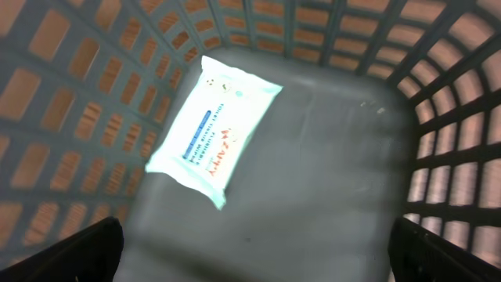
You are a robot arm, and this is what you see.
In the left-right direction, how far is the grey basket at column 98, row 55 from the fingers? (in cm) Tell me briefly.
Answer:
10.2 centimeters left to line up with the grey basket.
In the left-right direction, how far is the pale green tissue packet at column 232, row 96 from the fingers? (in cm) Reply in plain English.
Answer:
1.9 centimeters left to line up with the pale green tissue packet.
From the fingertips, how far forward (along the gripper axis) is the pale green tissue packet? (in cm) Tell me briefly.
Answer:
About 16.6 centimeters.
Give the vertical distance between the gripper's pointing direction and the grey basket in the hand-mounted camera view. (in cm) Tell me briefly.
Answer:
Shift 5.0 centimeters up to line up.
